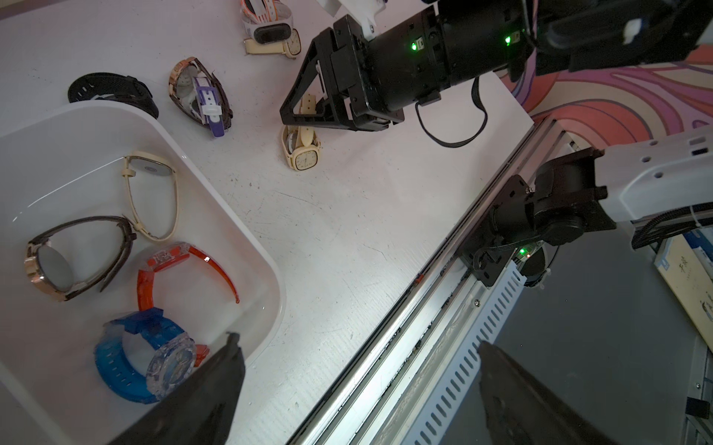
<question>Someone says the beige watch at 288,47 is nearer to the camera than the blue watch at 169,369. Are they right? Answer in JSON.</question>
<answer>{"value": "no"}</answer>
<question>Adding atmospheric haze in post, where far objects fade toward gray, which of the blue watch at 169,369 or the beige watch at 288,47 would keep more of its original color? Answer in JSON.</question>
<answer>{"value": "the blue watch"}</answer>
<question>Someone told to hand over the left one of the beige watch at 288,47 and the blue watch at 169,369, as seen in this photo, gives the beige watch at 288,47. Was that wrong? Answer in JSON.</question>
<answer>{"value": "yes"}</answer>
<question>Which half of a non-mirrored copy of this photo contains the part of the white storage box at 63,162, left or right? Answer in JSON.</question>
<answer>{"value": "left"}</answer>
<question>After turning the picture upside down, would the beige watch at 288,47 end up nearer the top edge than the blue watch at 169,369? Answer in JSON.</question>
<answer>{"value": "no"}</answer>
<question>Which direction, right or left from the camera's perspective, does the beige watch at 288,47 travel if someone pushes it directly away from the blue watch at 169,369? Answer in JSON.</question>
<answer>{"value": "right"}</answer>
